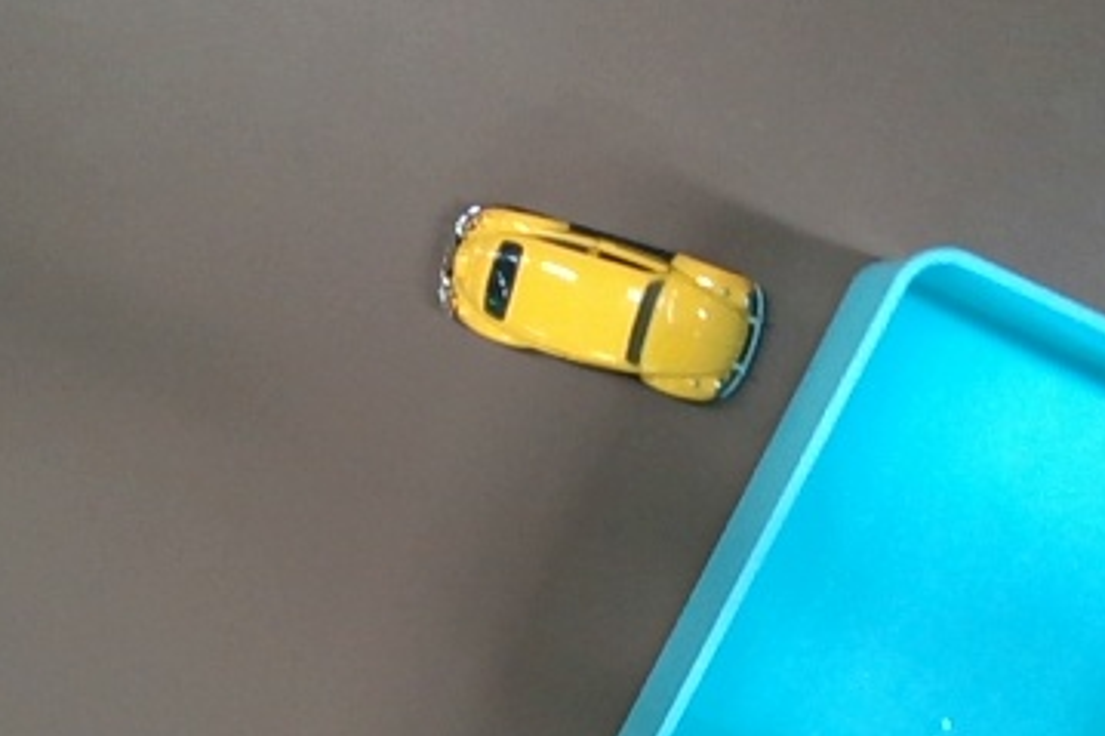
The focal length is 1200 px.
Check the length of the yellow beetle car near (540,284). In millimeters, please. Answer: 112 millimeters
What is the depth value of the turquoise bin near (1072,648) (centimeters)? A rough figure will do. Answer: 44 centimeters
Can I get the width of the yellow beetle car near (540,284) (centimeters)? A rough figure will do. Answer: 4 centimeters
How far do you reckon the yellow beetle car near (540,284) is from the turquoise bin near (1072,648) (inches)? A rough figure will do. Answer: 10 inches
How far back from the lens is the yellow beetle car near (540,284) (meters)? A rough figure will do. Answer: 0.40 meters
